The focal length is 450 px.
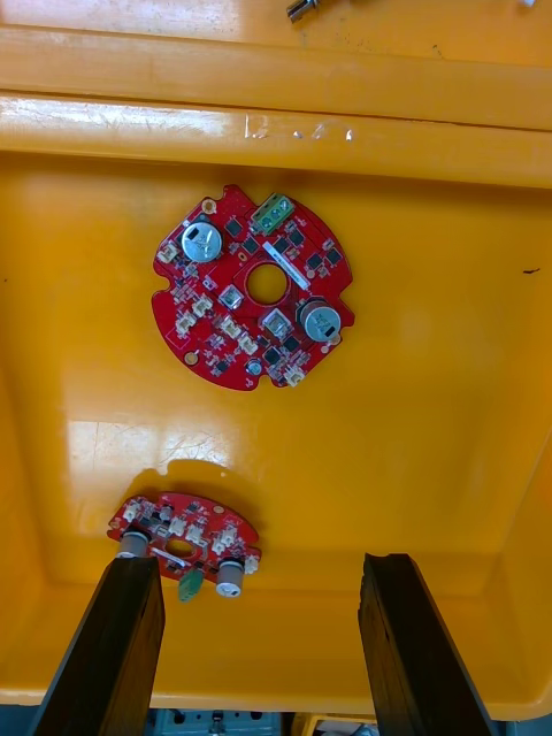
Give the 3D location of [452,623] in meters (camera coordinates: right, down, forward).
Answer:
(0.125, 0.178, 0.299)

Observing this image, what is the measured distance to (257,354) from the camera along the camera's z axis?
8.56 inches

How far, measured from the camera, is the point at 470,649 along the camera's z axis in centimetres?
28.5

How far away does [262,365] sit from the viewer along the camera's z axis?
219 mm

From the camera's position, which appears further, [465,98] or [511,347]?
[511,347]

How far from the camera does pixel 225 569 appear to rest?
0.913 ft

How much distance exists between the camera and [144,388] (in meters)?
0.241

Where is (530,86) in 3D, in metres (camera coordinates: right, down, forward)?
(0.075, -0.076, 0.125)

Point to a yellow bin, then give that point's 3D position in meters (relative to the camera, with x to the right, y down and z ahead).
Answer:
(450, 378), at (0.098, 0.012, 0.239)

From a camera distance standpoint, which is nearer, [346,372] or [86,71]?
[86,71]

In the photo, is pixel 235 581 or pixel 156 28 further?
pixel 235 581

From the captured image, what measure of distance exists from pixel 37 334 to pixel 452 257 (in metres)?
0.207

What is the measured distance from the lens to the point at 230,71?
124 mm

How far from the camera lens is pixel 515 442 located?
0.841 ft

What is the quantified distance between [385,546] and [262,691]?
11.1cm

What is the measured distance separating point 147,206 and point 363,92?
4.34 inches

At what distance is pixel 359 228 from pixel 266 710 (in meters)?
0.270

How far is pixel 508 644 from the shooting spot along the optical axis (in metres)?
0.280
